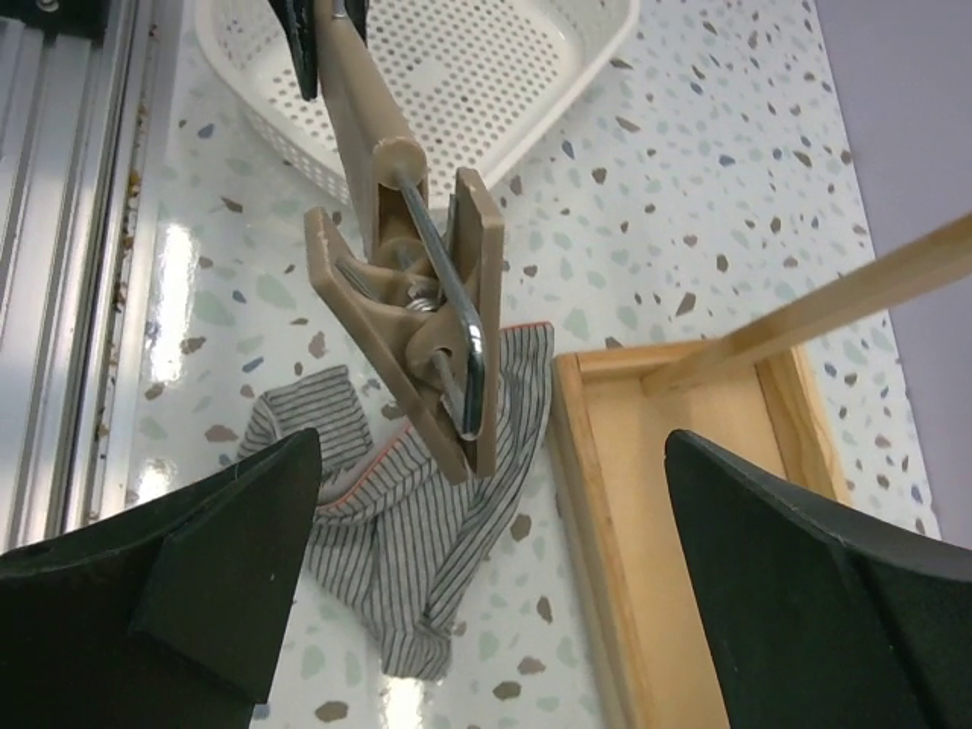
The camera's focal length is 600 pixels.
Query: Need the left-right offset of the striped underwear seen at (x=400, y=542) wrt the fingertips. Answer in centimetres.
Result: left by 6.3
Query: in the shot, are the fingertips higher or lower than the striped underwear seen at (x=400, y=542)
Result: higher
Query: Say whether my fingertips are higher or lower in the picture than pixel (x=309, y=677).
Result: higher
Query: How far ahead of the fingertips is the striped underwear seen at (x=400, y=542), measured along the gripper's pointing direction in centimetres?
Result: 8.3
